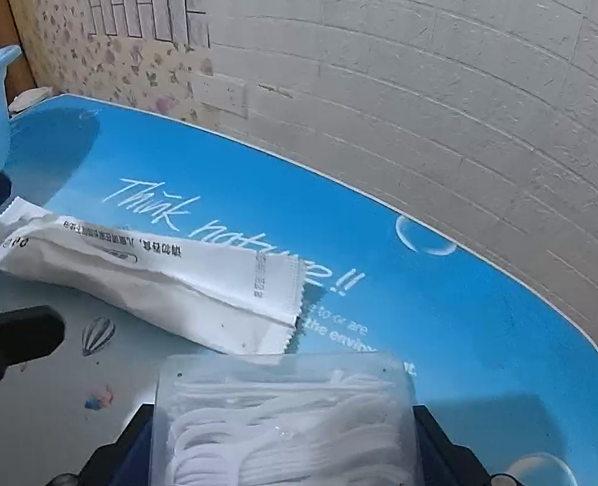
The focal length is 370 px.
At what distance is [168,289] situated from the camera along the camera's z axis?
0.133 metres

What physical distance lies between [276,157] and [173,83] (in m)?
0.873

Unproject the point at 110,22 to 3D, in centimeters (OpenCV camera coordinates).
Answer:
(-57.1, -73.8, 89.6)

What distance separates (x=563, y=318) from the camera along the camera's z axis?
0.153 m

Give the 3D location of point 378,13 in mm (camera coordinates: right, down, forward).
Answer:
(128, -378, 497)

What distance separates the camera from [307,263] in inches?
6.57

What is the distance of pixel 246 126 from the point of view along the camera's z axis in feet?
2.827

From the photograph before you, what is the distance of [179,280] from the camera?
134 millimetres

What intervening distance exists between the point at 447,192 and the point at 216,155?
0.511 metres

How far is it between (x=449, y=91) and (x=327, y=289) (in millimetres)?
496

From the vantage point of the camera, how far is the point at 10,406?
0.347ft

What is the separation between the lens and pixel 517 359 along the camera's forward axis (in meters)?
0.136

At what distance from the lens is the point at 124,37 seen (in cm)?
91.2

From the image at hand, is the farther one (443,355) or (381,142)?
(381,142)

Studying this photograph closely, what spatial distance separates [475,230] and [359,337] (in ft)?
1.893

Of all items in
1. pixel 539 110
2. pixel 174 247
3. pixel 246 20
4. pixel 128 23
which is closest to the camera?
pixel 174 247

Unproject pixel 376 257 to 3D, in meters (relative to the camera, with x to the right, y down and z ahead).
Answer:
(0.037, 0.006, 0.172)

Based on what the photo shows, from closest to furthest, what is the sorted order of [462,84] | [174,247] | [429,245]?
[174,247] < [429,245] < [462,84]

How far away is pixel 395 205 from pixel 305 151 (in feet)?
0.757

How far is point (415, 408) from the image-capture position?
0.101 metres

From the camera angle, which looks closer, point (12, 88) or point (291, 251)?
point (291, 251)

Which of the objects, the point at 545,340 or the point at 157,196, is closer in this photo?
the point at 545,340

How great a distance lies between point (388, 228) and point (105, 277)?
137 millimetres
